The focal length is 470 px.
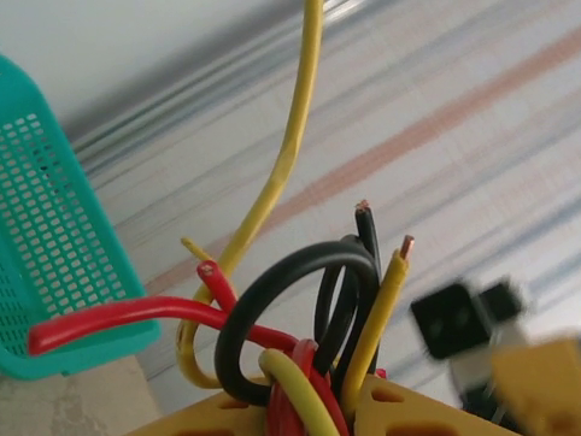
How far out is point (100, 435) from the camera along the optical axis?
0.49 m

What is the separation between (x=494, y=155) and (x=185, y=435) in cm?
76.3

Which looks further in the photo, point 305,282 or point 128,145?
point 128,145

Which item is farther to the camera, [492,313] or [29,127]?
[29,127]

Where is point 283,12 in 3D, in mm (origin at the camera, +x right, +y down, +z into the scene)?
(-11, -350, 804)

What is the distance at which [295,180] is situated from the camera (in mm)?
759

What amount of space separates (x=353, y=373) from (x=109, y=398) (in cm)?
54.5

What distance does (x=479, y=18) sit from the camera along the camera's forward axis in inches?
30.59

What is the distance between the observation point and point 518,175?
28.83 inches

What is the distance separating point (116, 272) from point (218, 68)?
1.360ft

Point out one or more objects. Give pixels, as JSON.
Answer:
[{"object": "cables", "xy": [285, 343]}]

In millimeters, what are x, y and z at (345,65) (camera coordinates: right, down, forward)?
(92, -253, 782)

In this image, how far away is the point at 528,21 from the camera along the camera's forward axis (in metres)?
0.77

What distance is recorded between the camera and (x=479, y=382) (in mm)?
248

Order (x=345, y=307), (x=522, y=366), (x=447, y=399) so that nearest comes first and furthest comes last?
(x=345, y=307), (x=522, y=366), (x=447, y=399)

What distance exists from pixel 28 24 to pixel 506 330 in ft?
2.06

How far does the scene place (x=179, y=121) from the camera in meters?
0.79

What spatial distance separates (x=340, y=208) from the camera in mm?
746
